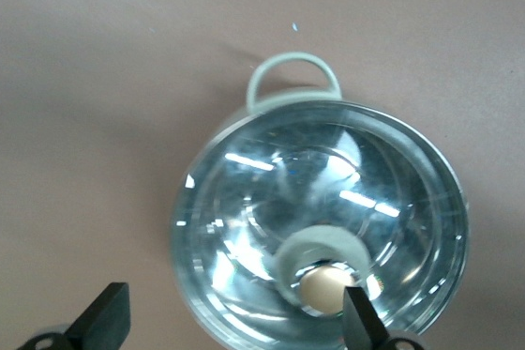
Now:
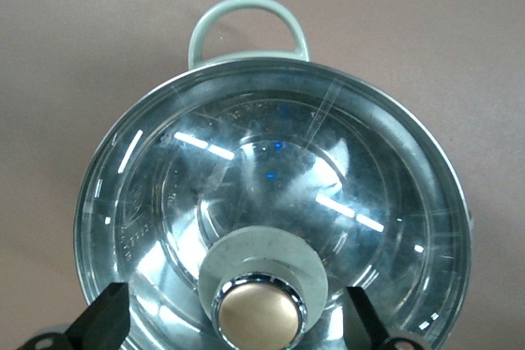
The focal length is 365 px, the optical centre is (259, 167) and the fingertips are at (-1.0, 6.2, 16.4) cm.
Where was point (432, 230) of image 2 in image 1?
[438, 211]
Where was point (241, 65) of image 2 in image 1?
[291, 106]
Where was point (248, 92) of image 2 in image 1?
[292, 123]
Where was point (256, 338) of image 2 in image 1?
[328, 304]
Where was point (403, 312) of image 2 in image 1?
[418, 279]
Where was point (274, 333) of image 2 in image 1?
[339, 299]
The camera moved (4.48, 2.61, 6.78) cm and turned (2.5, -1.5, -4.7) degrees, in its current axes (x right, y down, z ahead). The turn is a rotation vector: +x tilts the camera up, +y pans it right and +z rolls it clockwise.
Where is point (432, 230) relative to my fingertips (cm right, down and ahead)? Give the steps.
Same point in image 1: (438, 211)
Lens distortion: small, but the parallax is too slight for a reliable depth
Estimated depth ≈ 21.5 cm
Right of the camera = (x - centre x) * depth / focal length = (432 - 259) * 21.5 / 365 = 10.2 cm
Down from the camera = (y - centre y) * depth / focal length = (230 - 167) * 21.5 / 365 = 3.7 cm
Offset = (right, down, depth) - fingertips = (10.2, 3.7, 21.5) - (-1.0, 6.2, 16.4) = (11.2, -2.5, 5.1) cm
If I closed now, would that point be between the fingertips? no
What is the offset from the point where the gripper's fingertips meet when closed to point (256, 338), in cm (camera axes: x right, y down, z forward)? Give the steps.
Same point in image 1: (328, 304)
Lens distortion: small
With the camera's turn undone = (328, 304) rotated by (-2.5, 1.5, 4.7) degrees = (327, 329)
Disparity in x = 327 - 256 = 71 px
Pixels from centre = 327 - 259 = 68 px
Depth = (focal length * move right - pixels from centre * move ahead) / disparity = (365 * 4.48 - 68 * 6.78) / 71 = (1635.2 - 461.04) / 71 = 1174.16 / 71 = 16.5 cm
Right of the camera = (x - centre x) * depth / focal length = (256 - 259) * 16.5 / 365 = -0.1 cm
Down from the camera = (y - centre y) * depth / focal length = (338 - 167) * 16.5 / 365 = 7.7 cm
Offset = (right, down, depth) - fingertips = (-0.1, 7.7, 16.5) - (-1.0, 6.2, 16.4) = (0.9, 1.5, 0.1) cm
If I closed now, would that point be between the fingertips? maybe
